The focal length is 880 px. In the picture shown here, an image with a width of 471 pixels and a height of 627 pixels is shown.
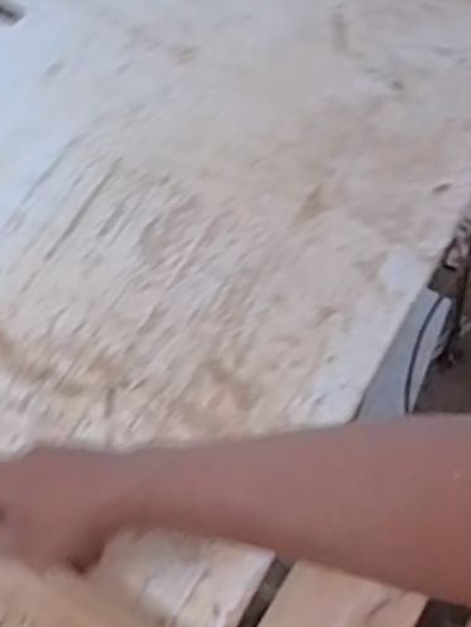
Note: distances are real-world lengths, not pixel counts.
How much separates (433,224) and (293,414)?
19.1 cm

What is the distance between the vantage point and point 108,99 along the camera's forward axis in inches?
28.33

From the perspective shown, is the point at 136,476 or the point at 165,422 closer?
the point at 136,476

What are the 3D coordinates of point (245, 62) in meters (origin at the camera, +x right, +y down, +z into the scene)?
(0.008, -0.211, 0.740)

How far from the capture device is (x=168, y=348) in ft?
2.138

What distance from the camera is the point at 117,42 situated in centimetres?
74.2

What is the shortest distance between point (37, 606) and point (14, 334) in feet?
0.644

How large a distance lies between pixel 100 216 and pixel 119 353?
117 mm

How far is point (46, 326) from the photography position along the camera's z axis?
0.651 metres

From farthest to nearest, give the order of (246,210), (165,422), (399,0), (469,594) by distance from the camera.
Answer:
(399,0) > (246,210) > (165,422) > (469,594)

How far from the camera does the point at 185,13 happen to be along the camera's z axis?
764 mm

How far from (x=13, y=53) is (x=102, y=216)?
167 mm

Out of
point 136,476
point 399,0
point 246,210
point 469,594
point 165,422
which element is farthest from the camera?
point 399,0

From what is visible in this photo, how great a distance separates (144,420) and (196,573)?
0.112m

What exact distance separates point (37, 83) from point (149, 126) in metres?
0.100

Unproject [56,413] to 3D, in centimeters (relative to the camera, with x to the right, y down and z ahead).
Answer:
(-13.0, 7.2, 63.2)

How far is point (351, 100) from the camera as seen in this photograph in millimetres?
729

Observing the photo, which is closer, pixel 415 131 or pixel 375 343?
pixel 375 343

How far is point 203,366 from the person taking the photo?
648mm

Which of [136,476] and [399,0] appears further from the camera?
[399,0]

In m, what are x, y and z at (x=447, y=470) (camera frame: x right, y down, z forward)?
(0.084, 0.062, 0.351)

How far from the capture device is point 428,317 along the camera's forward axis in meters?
1.455

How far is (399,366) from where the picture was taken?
54.68 inches
